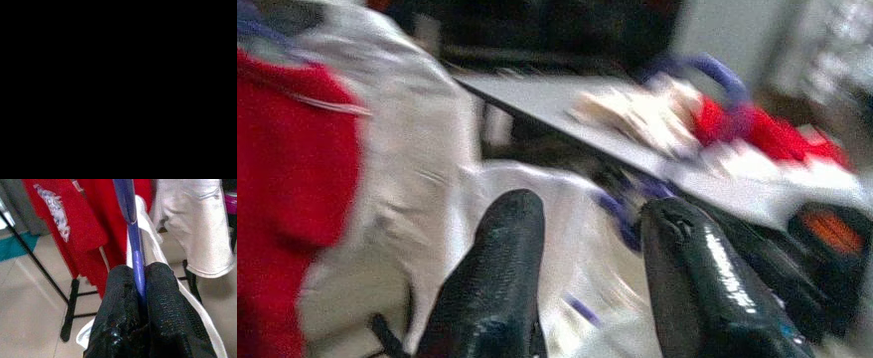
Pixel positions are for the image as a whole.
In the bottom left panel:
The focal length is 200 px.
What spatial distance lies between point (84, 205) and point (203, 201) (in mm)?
301

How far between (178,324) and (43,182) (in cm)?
63.4

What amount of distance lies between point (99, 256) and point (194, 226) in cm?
33.3

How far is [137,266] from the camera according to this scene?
0.08m

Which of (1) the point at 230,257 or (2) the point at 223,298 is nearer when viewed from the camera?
(1) the point at 230,257

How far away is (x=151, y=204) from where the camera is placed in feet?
1.93

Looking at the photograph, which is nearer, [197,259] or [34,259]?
[197,259]

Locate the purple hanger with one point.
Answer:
(126,203)

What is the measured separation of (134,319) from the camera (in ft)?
0.21

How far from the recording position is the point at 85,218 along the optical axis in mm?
545

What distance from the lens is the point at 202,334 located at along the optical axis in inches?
2.40

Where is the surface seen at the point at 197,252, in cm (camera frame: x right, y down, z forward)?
(22.6, -4.6, 56.8)

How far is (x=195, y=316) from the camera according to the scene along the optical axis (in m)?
0.07

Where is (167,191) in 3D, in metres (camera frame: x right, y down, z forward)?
(0.136, -0.214, 0.545)

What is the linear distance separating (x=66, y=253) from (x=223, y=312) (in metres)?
0.73

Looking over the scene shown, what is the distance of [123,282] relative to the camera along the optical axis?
3.07 inches

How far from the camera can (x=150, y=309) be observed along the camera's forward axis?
6.5 centimetres

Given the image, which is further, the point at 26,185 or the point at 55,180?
the point at 26,185
